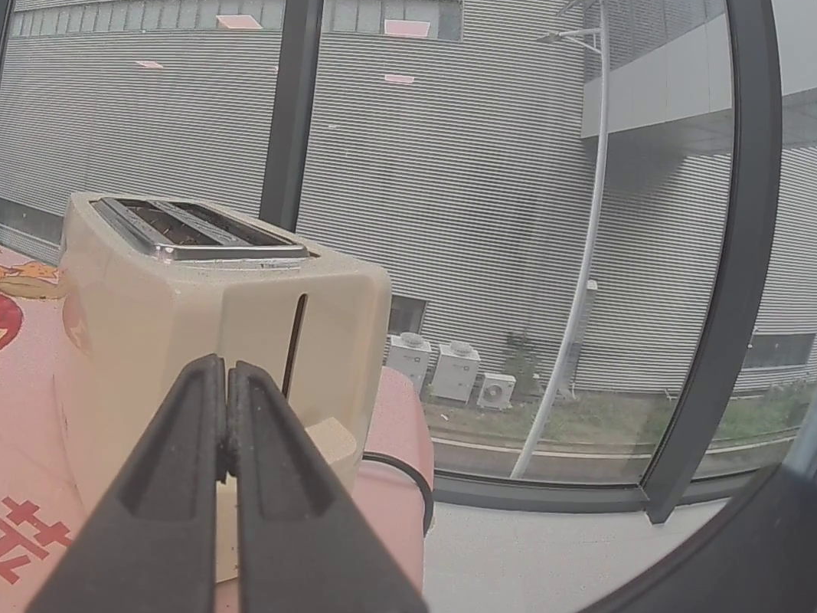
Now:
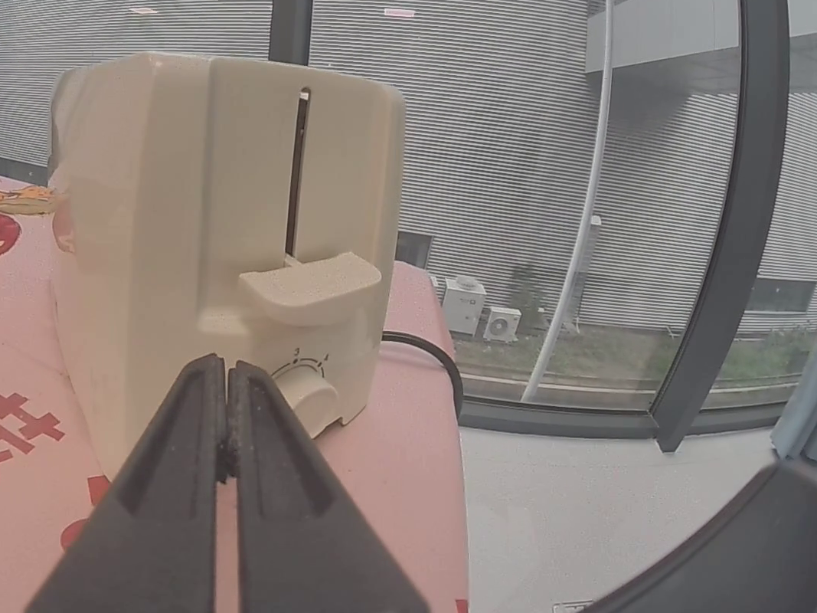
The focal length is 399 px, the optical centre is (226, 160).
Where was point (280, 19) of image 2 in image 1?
[285, 83]
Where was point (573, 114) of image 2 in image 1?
[569, 179]
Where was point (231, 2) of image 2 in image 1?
[236, 62]
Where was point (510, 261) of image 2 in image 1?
[504, 326]
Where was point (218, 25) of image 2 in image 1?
[223, 85]
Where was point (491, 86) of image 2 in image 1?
[490, 155]
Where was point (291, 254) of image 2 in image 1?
hidden
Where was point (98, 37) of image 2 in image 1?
[104, 89]
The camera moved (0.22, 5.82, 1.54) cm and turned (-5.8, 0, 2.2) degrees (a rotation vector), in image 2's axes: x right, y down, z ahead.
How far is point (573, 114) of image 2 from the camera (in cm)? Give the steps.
Match in image 1: (569, 179)
Lens distortion: too large to triangulate
Depth by eye ≈ 82.9 cm
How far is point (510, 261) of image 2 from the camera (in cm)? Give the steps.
Match in image 1: (504, 326)
Lens distortion: too large to triangulate
Depth by eye ≈ 93.3 cm
